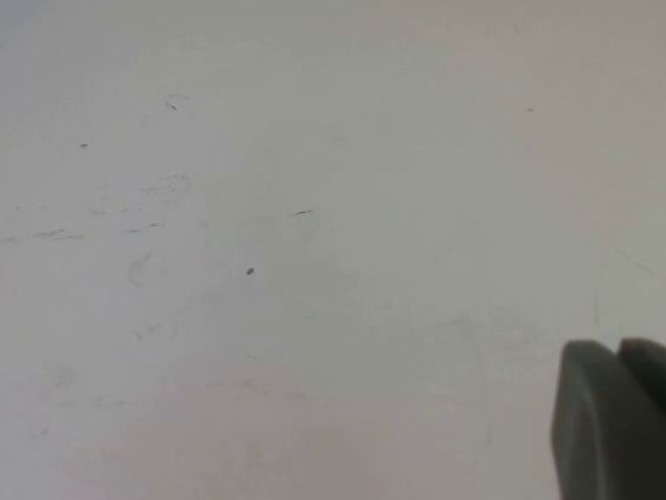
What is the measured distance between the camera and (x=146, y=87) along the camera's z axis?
537 mm

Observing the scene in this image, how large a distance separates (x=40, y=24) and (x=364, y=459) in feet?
1.774

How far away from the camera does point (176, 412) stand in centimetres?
30.9

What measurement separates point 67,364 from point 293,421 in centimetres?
11.7

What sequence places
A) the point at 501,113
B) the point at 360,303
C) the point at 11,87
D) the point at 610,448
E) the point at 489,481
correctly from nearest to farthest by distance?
1. the point at 610,448
2. the point at 489,481
3. the point at 360,303
4. the point at 501,113
5. the point at 11,87

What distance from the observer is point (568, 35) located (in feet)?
1.625

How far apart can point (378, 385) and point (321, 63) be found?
0.958ft

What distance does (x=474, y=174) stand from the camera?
39.9 cm

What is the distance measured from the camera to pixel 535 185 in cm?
38.3

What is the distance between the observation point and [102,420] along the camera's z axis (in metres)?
0.312

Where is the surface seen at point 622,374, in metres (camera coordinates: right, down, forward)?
(0.040, 0.017, 0.102)

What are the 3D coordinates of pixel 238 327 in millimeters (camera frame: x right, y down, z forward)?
(-44, 36, 340)

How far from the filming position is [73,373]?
0.335 m

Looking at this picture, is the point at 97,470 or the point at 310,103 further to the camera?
the point at 310,103

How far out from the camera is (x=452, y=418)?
11.22 inches

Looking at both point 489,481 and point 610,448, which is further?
point 489,481

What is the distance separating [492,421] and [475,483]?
0.028m

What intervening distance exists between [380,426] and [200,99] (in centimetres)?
30.4

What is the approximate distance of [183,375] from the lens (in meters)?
0.323

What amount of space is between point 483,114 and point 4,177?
1.003ft

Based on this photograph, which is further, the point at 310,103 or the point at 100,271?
the point at 310,103

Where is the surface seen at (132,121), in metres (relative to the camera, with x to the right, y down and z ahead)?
(-0.136, -0.087, 0.501)

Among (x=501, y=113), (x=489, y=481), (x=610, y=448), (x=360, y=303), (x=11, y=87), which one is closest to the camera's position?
(x=610, y=448)
